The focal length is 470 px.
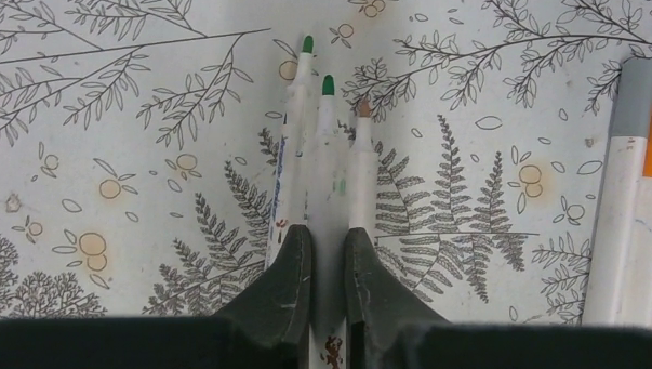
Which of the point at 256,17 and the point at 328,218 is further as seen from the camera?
the point at 256,17

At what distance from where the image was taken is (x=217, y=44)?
0.622 feet

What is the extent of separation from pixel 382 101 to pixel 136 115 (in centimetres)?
10.0

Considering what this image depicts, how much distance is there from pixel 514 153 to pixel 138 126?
153mm

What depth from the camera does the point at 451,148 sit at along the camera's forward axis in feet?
0.619

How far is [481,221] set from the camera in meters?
0.190

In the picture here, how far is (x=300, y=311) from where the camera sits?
0.085 metres

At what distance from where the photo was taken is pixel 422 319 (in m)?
0.079

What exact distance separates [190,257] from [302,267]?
100mm

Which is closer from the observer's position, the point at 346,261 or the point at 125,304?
the point at 346,261

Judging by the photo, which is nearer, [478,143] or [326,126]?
[326,126]

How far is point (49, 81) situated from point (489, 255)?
194 mm

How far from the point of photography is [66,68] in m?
0.191

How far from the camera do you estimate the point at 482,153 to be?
0.619ft

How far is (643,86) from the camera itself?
0.178 m

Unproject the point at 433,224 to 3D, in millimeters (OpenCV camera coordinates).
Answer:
(44, 16, 190)

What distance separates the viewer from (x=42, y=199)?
19.4 centimetres

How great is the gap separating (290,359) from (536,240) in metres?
0.150

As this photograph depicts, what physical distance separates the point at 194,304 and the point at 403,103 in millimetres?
119

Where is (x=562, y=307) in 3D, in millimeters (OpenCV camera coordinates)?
(98, 51, 190)

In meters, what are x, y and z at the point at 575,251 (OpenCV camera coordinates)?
(0.102, 0.027, 0.189)
